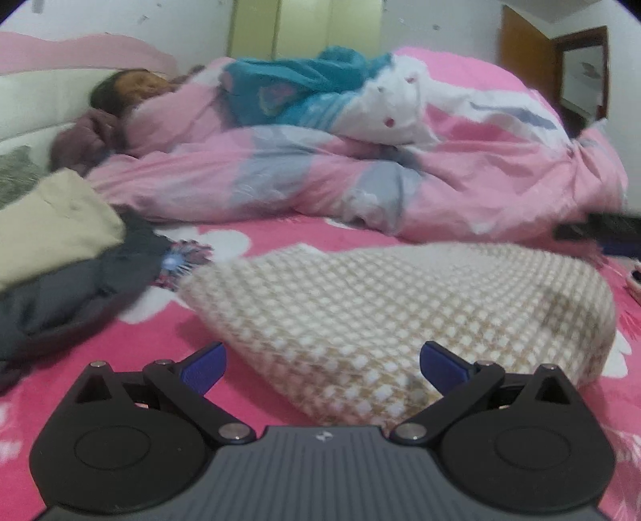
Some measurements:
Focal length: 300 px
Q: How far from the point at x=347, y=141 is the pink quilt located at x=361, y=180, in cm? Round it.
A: roughly 14 centimetres
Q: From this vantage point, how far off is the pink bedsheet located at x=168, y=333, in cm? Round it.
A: roughly 25 centimetres
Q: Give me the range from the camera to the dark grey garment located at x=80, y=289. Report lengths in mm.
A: roughly 254 millimetres
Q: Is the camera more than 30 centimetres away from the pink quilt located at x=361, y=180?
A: yep
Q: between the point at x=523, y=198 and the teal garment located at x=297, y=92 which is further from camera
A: the teal garment located at x=297, y=92
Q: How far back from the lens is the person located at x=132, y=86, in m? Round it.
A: roughly 0.61 metres
